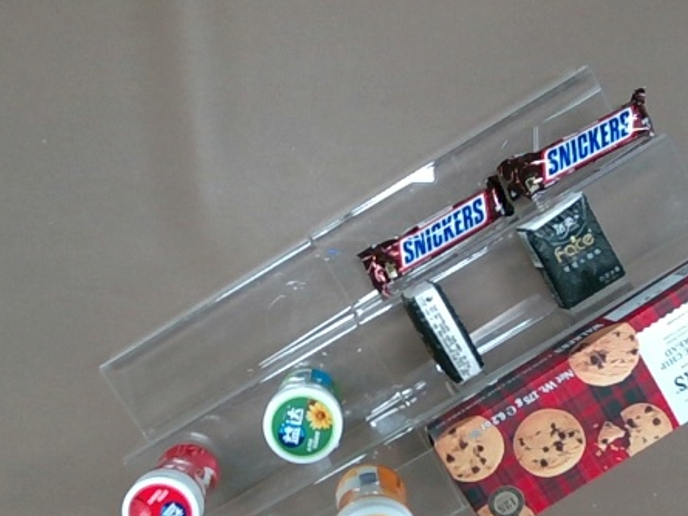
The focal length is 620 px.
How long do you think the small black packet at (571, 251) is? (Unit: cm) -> It's 7.2cm long.
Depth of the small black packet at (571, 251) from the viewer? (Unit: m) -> That's 0.453m.
